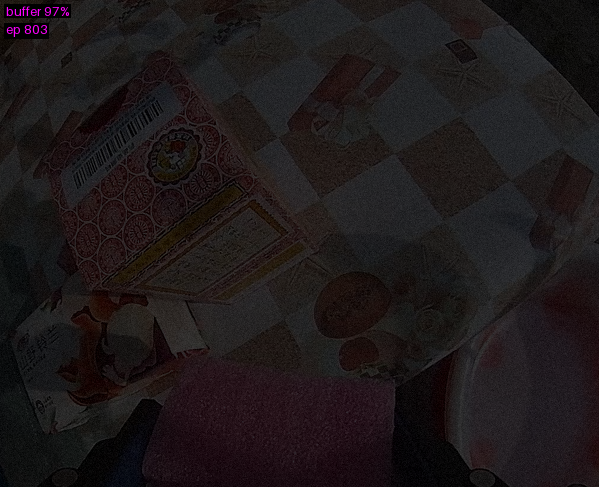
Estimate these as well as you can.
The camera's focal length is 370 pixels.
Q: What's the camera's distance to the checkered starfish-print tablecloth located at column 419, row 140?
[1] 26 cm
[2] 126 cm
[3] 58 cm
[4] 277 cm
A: [1]
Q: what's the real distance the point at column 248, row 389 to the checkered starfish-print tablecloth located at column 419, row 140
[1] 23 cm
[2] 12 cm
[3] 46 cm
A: [1]
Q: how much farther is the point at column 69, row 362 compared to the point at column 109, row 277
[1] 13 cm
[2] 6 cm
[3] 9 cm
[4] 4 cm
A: [3]
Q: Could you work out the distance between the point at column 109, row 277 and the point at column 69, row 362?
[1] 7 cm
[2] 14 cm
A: [2]
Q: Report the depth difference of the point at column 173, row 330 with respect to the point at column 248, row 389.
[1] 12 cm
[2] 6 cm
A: [1]
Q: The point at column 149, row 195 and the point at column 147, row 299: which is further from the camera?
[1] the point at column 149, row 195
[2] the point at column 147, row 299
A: [2]
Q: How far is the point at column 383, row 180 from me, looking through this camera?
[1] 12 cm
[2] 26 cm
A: [2]
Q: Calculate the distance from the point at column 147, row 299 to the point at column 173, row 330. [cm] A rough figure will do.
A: 3 cm
